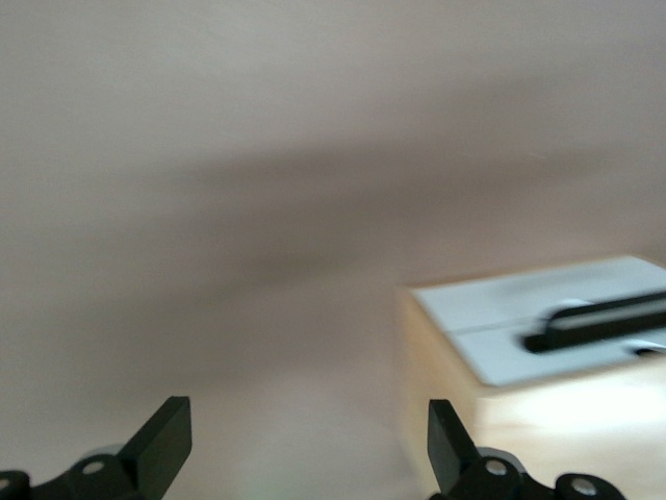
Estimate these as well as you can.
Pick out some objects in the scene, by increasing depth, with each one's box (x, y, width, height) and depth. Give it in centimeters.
wooden box: [400, 256, 266, 244]; 35.8 cm
black handle: [523, 291, 143, 61]; 38.2 cm

